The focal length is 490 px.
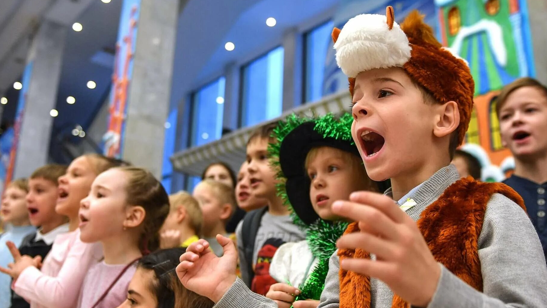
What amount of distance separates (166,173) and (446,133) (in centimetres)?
1489

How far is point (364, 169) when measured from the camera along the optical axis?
1735 mm

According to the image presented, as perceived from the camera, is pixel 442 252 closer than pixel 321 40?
Yes

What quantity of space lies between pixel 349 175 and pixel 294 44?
10.8 metres

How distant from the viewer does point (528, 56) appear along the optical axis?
3539 mm

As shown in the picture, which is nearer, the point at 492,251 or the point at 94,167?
the point at 492,251

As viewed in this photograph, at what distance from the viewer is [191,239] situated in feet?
8.88

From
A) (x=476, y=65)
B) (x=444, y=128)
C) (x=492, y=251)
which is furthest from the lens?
(x=476, y=65)

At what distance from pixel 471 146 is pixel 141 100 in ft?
11.6

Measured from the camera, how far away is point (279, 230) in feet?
7.59

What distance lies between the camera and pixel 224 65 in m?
14.2

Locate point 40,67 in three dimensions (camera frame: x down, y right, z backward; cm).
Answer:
(-177, -478, -1025)

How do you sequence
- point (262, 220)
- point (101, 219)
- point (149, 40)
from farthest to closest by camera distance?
point (149, 40) > point (262, 220) > point (101, 219)

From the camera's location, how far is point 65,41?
38.7 feet

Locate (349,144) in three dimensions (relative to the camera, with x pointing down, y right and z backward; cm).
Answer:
(-3, 27, -172)

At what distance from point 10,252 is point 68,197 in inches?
59.2

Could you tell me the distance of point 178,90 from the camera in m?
12.5

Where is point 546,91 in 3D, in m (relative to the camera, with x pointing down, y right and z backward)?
(-0.27, 1.19, -2.12)

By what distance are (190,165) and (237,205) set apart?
8.18 meters

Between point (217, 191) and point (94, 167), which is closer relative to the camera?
point (94, 167)

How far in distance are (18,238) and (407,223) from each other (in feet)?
12.2

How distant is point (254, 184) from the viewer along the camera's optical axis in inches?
100

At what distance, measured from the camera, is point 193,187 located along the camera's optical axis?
1501cm
